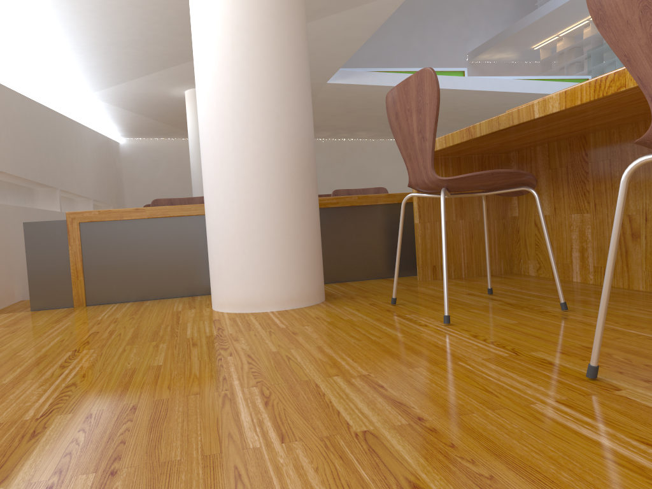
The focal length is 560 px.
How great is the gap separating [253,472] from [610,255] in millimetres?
653

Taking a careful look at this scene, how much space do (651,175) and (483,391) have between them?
1245 mm

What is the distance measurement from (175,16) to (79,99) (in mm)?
3543

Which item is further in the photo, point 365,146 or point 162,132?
point 365,146

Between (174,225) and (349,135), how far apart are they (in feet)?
37.3

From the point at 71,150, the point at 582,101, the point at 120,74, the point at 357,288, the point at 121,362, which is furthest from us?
the point at 120,74

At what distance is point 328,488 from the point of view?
2.08 ft

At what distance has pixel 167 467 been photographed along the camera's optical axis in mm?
719

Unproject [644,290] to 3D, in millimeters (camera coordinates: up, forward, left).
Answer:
(-152, 1860, -1050)

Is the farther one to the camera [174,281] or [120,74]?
[120,74]

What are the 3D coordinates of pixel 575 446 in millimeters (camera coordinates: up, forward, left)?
(-251, 702, -310)

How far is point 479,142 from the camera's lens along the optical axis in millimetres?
2112

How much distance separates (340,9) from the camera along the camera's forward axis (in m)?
6.45

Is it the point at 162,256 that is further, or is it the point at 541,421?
the point at 162,256

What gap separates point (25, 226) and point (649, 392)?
7.67ft

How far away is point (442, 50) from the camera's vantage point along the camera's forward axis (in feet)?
47.4

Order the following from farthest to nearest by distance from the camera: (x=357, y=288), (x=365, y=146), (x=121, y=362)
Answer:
(x=365, y=146) → (x=357, y=288) → (x=121, y=362)

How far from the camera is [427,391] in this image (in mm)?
959

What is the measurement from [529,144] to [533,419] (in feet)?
5.62

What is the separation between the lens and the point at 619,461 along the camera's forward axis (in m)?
0.65

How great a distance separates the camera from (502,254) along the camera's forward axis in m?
2.62

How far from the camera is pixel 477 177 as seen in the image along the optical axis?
1546 mm

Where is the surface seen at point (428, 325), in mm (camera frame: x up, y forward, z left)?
(-218, 1528, -277)
